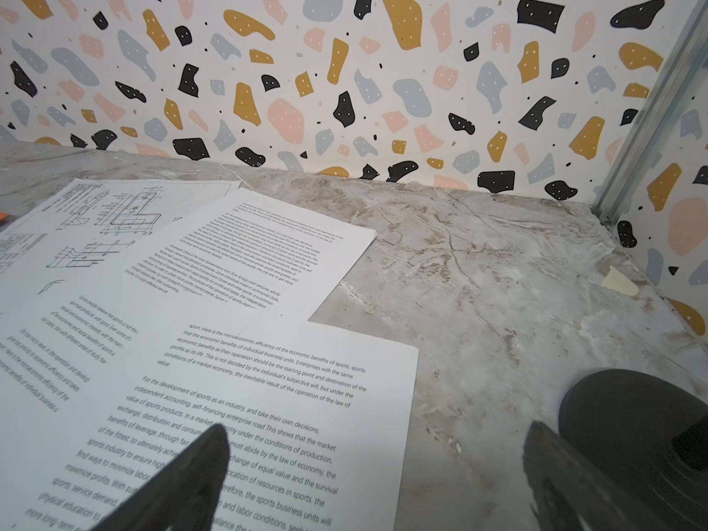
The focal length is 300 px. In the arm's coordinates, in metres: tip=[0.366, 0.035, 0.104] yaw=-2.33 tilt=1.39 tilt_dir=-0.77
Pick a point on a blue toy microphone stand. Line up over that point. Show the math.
Blue toy microphone stand: pixel (629, 442)
Going straight down, the gripper lands at: (363, 530)
Gap right in the image ≈ 0.153 m
Gap up in the image ≈ 0.033 m
Image right, in the arm's axes = (cos(yaw), sin(yaw)) = (cos(-2.33), sin(-2.33)) = (-0.688, -0.725)
Image up, in the arm's axes = (-sin(yaw), cos(yaw)) = (0.725, -0.688)
Move = gap right × image right + gap up × image up = 0.153 × (-0.688, -0.725) + 0.033 × (0.725, -0.688) = (-0.081, -0.134) m
Target = tip + move = (0.366, 0.035) + (-0.081, -0.134) = (0.285, -0.099) m
Distance to move = √((-0.081)² + (-0.134)²) = 0.157 m
Lined up before the move (within 0.02 m)? 0.157 ≥ 0.02, so no
